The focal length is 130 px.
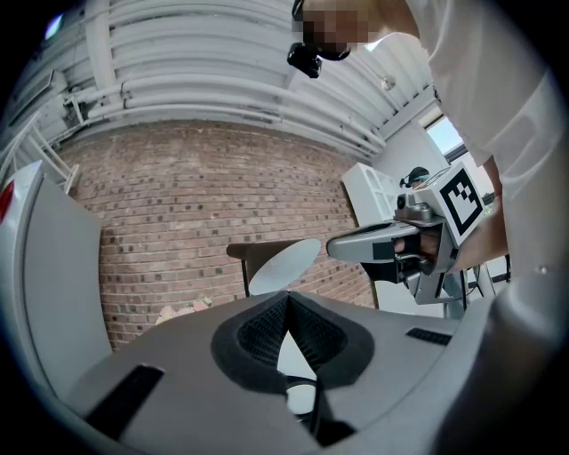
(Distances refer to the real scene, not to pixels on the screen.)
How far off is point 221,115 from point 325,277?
181.9cm

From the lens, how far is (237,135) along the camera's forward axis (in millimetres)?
1123

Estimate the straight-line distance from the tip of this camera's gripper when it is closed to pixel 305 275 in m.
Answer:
0.909

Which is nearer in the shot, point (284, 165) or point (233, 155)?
point (233, 155)

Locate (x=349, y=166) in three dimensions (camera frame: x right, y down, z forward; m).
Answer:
(0.969, -0.878, 1.811)

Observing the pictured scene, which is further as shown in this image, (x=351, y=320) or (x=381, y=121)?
(x=381, y=121)

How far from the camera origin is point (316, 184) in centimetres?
133.3

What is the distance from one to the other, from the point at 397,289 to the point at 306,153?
177.1 centimetres

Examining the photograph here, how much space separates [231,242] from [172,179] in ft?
2.045

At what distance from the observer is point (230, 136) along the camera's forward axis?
1.084 meters

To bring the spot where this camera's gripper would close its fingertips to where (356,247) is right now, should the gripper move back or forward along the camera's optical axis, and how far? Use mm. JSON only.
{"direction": "forward", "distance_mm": 28}

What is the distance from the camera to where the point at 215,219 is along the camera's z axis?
2.663 ft

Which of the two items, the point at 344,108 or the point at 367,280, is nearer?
the point at 367,280

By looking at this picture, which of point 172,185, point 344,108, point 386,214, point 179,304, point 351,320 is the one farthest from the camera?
point 344,108

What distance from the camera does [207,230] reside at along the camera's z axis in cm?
76.9

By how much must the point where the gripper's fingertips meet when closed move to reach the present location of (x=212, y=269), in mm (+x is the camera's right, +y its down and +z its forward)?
(-438, 211, 600)

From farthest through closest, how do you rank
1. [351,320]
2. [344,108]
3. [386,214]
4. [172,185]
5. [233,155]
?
[344,108]
[386,214]
[233,155]
[172,185]
[351,320]

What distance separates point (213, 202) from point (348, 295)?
1331mm

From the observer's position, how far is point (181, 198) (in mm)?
754

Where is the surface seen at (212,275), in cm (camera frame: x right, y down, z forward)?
(-42.7, 29.4, 70.0)

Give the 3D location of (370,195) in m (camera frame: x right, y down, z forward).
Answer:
(0.872, -0.298, 1.229)

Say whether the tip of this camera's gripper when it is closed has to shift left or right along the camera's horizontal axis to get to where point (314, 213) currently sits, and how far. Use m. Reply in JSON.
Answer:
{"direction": "right", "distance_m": 0.251}

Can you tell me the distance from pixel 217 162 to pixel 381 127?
2.853 metres

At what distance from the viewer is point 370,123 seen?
5.796 ft

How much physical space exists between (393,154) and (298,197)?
223.5 centimetres

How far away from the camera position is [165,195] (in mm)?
708

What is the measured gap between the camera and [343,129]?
160.5 centimetres
